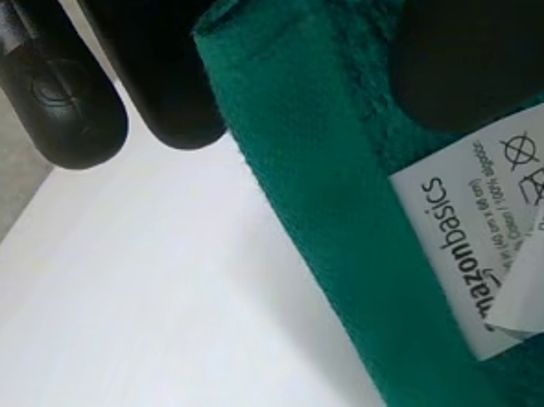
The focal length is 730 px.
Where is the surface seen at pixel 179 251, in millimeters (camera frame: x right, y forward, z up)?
(-45, 358, -23)

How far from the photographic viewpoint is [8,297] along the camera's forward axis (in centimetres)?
54.3

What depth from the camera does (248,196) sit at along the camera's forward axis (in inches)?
13.15

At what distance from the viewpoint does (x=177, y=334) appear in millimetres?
317

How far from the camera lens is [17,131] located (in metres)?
0.627

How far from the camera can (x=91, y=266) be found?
1.453 ft

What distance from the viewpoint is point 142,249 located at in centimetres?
39.6

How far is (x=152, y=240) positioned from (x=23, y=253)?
8.91 inches

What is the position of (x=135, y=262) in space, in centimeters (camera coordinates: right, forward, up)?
(-7.4, 39.4, -3.1)

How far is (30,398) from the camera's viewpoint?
40.8cm

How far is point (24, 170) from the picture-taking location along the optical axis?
64.1 cm

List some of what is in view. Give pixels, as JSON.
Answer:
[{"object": "white care label", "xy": [519, 232]}]
